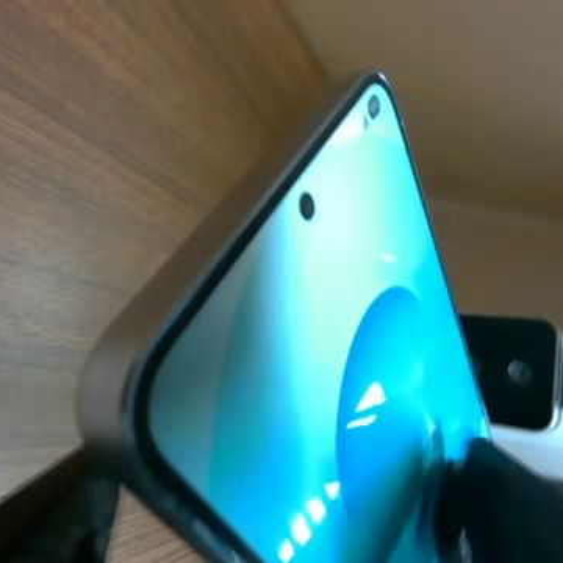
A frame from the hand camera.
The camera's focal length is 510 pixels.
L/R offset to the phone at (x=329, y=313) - right by 0.005 m
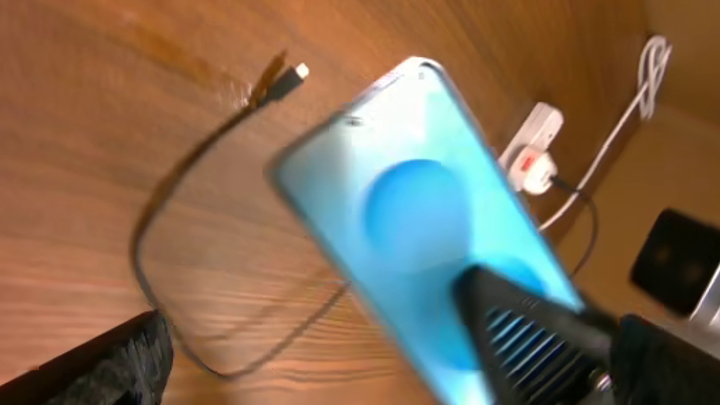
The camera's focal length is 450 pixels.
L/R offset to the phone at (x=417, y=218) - right by 0.008 m
